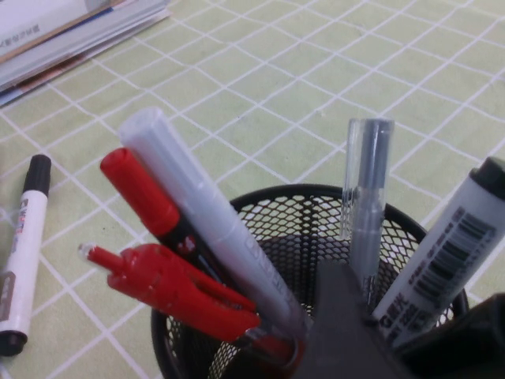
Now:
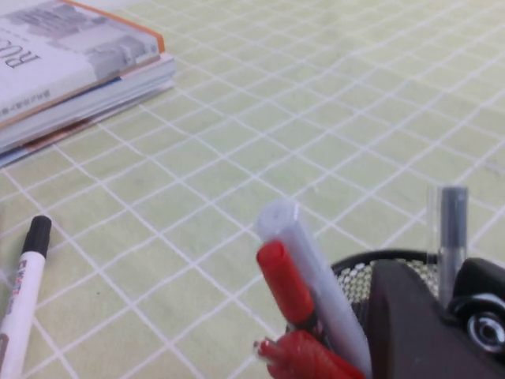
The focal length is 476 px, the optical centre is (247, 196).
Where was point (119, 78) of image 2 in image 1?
[111, 9]
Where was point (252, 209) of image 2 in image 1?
[257, 139]
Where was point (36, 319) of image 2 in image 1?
[43, 256]
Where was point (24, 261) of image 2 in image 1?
[26, 200]
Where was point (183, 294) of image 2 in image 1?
hidden
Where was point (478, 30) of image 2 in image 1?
out of view
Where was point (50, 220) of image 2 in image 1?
[49, 159]
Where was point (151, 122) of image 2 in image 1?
[147, 55]
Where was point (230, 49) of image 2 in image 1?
out of view
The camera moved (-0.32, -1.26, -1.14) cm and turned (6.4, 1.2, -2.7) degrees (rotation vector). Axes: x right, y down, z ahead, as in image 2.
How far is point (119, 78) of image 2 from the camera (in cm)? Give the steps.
In image 1: (111, 9)
Lens distortion: small
Without the rotation = (111, 9) rotated by (-6.4, -1.2, 2.7) degrees = (113, 61)
Disparity in y = 61 - 78 = -17 px
Pixels from centre = 61 - 196 = -135 px
Depth = (focal length * move down - pixels from centre * move ahead) / disparity = (476 * (-1.26) - (-135) * (-1.14)) / (-17) = (-599.76 - 153.9) / (-17) = -753.66 / (-17) = 44.3 cm
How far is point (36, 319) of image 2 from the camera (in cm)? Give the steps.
In image 1: (43, 256)
Lens distortion: small
Without the rotation = (43, 256) rotated by (-6.4, -1.2, 2.7) degrees = (23, 302)
Disparity in y = 302 - 319 = -17 px
Pixels from centre = 302 - 196 = 106 px
Depth = (focal length * move down - pixels from centre * move ahead) / disparity = (476 * (-1.26) - 106 * (-1.14)) / (-17) = (-599.76 - (-120.84)) / (-17) = -478.92 / (-17) = 28.2 cm
